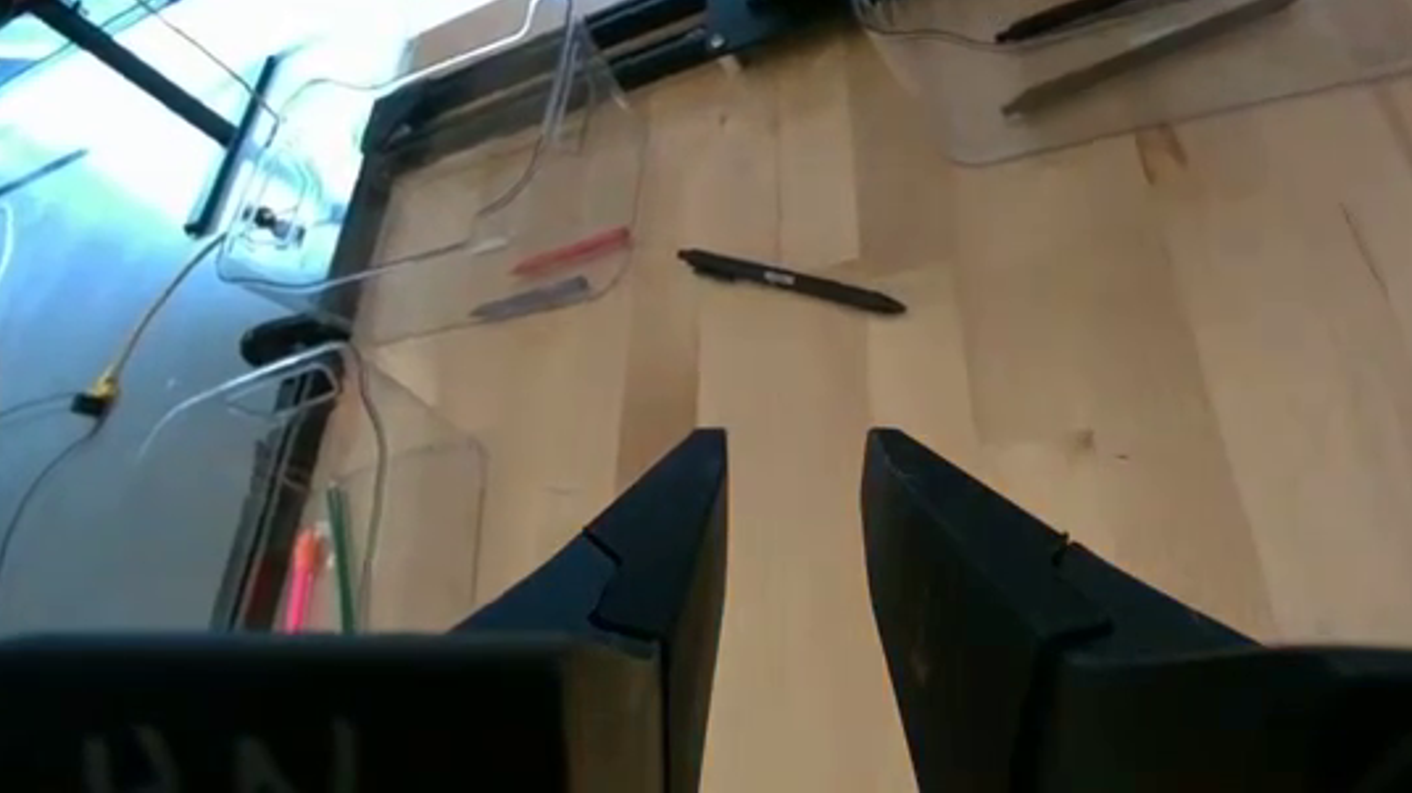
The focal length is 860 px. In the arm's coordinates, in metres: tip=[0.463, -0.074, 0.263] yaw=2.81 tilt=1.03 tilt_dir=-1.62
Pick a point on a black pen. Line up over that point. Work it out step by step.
Black pen: pixel (788, 283)
Where the gripper would land: (1058, 765)
Gap right in the picture ≈ -0.086 m
Gap up in the picture ≈ 0.236 m
Picture right, in the arm's axes = (cos(yaw), sin(yaw)) = (cos(2.81), sin(2.81)) = (-0.946, 0.326)
Picture up, in the arm's axes = (-sin(yaw), cos(yaw)) = (-0.326, -0.946)
Move = gap right × picture right + gap up × picture up = -0.086 × (-0.946, 0.326) + 0.236 × (-0.326, -0.946) = (0.004, -0.251) m
Goal = tip + move = (0.463, -0.074) + (0.004, -0.251) = (0.467, -0.325) m
Distance to move = √(0.004² + (-0.251)²) = 0.251 m
Already lined up (within 0.02 m)? 0.251 ≥ 0.02, so no
